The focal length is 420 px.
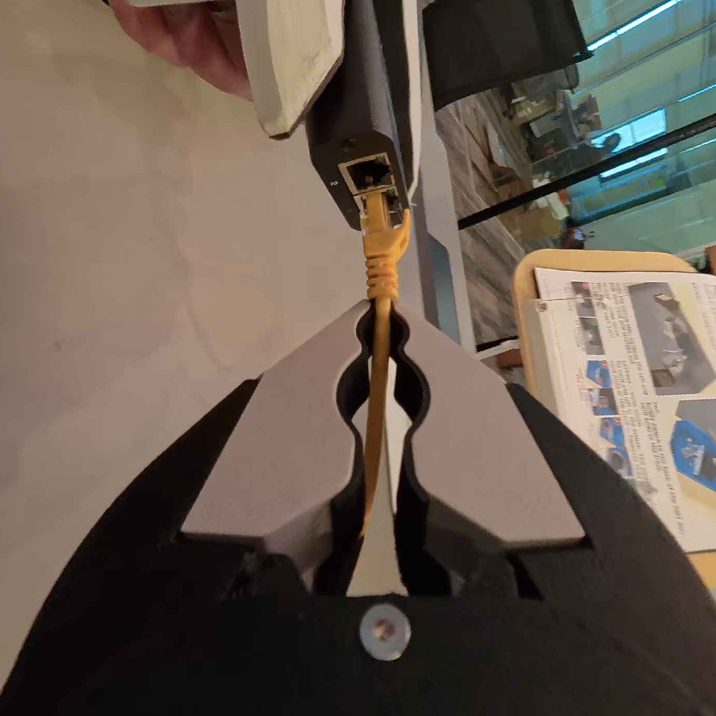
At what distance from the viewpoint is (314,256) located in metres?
0.422

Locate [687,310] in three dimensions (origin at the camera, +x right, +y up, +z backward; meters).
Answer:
(0.368, 0.053, -0.442)

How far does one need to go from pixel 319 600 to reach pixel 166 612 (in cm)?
2.1

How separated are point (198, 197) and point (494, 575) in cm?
33.9

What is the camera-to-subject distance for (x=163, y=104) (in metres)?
0.317

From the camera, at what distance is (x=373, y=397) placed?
0.409ft

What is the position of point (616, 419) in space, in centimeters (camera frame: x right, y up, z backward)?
(25.4, -5.9, -39.7)

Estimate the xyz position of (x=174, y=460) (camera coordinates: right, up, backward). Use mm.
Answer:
(-33, -18, -79)

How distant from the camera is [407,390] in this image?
106 millimetres

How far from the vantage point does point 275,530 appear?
2.63 inches

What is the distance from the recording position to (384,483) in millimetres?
435

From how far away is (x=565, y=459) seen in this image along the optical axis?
75 mm

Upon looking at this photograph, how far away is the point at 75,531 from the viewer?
224 millimetres

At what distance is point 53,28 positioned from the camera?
26.5 centimetres
